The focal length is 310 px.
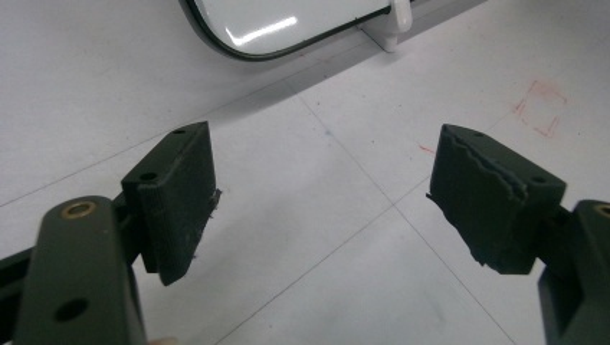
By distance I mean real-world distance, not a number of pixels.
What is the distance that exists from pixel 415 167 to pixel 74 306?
5.97 inches

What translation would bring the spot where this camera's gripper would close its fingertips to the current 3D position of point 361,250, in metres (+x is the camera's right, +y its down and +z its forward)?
(0.021, 0.040, 0.032)

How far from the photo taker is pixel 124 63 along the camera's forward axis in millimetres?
167

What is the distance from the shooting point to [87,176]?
0.136 metres

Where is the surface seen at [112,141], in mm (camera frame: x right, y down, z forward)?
(-90, -15, 146)

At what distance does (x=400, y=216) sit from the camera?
15.1 centimetres

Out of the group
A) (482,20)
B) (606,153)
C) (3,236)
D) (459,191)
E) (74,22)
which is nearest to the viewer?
(459,191)

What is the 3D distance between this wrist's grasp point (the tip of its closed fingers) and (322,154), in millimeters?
53

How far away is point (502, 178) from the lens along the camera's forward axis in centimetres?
7.6

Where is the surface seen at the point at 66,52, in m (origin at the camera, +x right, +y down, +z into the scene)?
(-0.126, -0.064, 0.164)

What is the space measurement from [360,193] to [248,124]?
6.7 centimetres

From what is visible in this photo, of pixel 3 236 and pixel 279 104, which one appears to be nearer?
pixel 3 236

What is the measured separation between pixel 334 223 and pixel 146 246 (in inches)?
3.37

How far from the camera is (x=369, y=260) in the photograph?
138 millimetres

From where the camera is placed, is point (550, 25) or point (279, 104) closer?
point (279, 104)

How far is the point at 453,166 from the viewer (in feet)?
0.304

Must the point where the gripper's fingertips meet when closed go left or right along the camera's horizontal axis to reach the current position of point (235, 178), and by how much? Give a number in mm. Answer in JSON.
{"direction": "left", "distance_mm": 38}

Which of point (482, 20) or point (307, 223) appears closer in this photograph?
point (307, 223)

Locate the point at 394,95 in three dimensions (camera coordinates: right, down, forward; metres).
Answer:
(0.054, -0.046, 0.187)

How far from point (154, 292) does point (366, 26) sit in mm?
193

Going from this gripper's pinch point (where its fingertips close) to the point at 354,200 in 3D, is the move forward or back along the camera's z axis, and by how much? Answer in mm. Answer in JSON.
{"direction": "forward", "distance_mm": 43}

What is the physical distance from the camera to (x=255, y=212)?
14.1 cm

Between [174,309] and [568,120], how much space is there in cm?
25.3

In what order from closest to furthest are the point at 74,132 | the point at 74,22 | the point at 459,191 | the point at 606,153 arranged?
1. the point at 459,191
2. the point at 74,132
3. the point at 74,22
4. the point at 606,153

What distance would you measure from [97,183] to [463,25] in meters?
0.257

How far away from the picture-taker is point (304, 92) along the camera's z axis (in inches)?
6.97

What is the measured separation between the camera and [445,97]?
0.194 m
